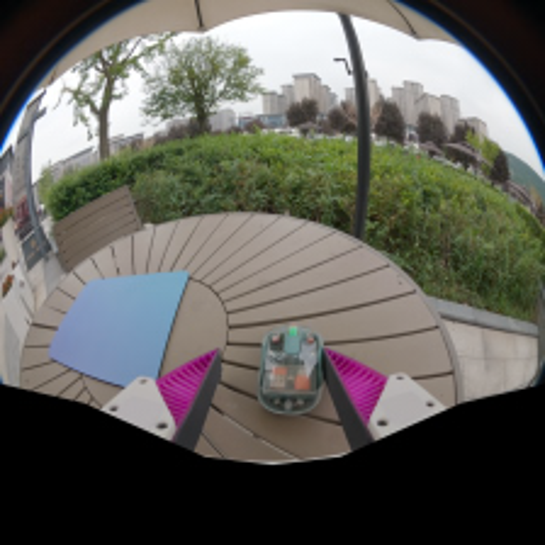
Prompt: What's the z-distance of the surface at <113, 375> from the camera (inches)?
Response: 6.8 in

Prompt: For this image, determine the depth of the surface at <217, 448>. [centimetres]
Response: 12.9 cm

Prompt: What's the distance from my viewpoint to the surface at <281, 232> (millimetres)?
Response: 438 mm

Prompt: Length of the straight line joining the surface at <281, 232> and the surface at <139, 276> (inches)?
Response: 11.5 in

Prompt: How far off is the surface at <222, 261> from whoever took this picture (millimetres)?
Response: 362 mm

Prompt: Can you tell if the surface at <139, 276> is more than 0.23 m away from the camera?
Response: Yes

